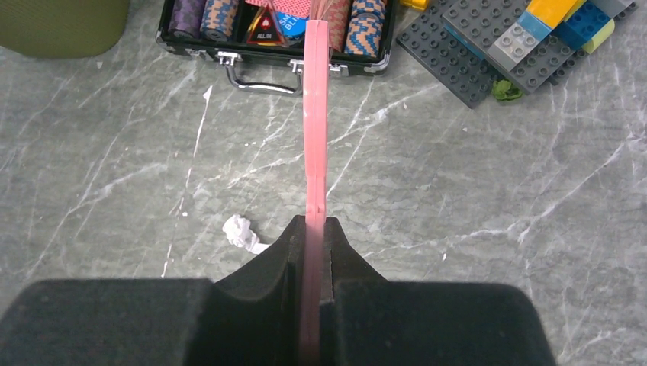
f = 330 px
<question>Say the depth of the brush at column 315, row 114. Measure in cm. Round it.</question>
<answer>~14 centimeters.</answer>
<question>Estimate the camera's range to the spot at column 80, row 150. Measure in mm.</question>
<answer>~463 millimeters.</answer>
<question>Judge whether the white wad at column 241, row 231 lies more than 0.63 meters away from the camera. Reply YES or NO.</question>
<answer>NO.</answer>
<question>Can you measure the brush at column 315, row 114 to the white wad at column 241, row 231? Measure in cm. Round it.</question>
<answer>~30 centimeters.</answer>
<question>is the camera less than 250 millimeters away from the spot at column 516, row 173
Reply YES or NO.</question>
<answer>NO.</answer>
